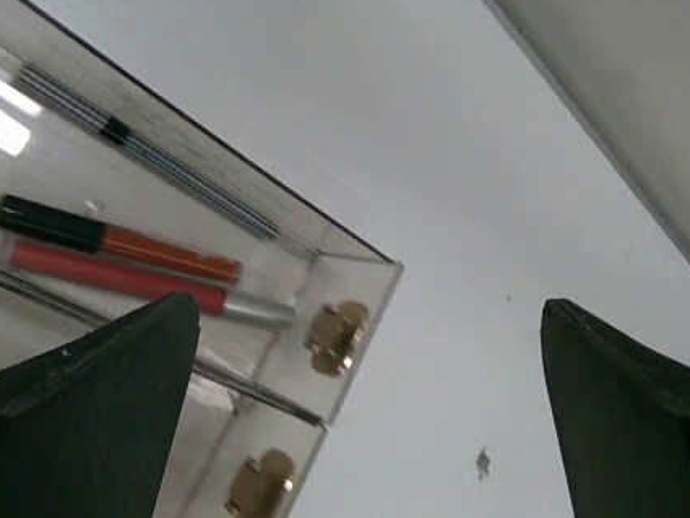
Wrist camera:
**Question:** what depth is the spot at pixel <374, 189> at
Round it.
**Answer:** 36 cm

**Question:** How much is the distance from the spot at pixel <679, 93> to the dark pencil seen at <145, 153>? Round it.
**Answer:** 36 cm

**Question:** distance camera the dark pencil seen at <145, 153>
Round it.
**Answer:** 27 cm

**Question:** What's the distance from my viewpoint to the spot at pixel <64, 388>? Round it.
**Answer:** 9 cm

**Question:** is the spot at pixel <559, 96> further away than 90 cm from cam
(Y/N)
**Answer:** N

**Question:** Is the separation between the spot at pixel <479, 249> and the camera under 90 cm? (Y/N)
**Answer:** Y

